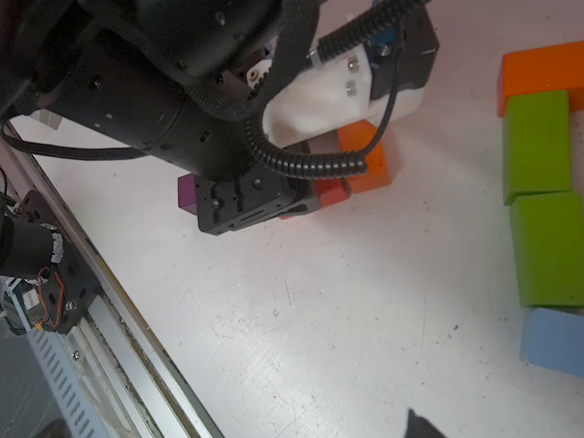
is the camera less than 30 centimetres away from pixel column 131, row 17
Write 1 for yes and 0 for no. 1
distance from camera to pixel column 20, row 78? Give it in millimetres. In camera coordinates, pixel column 20, row 78 has a depth of 115 millimetres.
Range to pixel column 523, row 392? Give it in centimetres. The estimated depth of pixel column 523, row 392 from the camera is 25.0 centimetres.
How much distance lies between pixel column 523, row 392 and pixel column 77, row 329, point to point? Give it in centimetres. Pixel column 523, row 392 and pixel column 77, row 329 are 40.4 centimetres apart.
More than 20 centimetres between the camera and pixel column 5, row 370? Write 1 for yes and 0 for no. 1
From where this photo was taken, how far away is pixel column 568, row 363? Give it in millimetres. Along the camera's viewing axis, pixel column 568, row 363 is 223 millimetres out.
